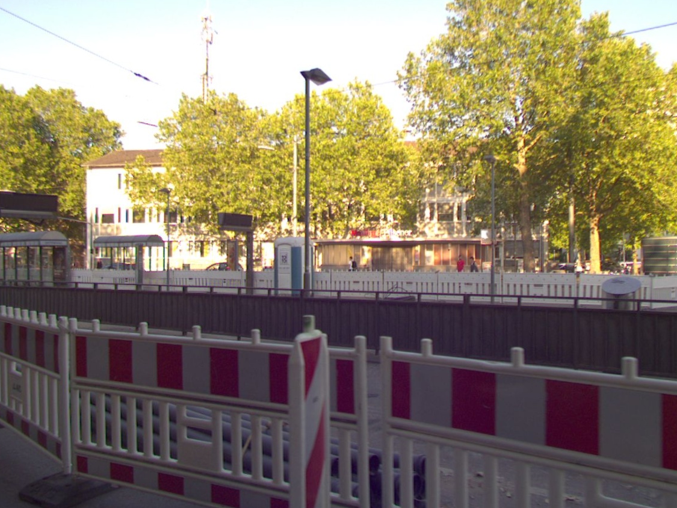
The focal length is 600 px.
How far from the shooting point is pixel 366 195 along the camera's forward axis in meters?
62.5

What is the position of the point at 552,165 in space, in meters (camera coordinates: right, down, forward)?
(13.73, -5.50, 38.83)

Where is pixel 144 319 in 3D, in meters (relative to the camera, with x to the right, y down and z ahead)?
(-3.89, 1.27, 11.99)

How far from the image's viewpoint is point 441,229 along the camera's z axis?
2410 inches

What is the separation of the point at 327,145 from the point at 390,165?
6.92 m

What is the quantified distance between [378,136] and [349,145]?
2.99m

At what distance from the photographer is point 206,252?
2594 inches

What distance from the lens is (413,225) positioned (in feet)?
186

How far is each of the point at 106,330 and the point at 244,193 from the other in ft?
122

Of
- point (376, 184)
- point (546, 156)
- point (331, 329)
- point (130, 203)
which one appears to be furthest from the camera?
point (130, 203)

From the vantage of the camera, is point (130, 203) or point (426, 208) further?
point (426, 208)

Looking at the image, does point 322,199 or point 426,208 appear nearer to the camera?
point 322,199

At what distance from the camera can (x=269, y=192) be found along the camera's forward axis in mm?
51722

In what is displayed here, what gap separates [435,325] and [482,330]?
675 millimetres

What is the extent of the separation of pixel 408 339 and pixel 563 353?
214 cm

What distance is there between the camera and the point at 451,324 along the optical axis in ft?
27.2

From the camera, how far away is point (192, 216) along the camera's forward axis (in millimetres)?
53987

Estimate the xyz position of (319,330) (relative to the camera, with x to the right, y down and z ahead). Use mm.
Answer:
(-315, 1181, 9590)

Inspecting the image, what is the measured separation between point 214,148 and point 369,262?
17.4m

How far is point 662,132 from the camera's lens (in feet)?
116

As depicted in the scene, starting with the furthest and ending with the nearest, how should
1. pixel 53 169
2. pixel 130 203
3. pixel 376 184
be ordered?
pixel 53 169 → pixel 130 203 → pixel 376 184

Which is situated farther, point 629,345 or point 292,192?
point 292,192

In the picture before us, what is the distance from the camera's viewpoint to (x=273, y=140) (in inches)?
2101
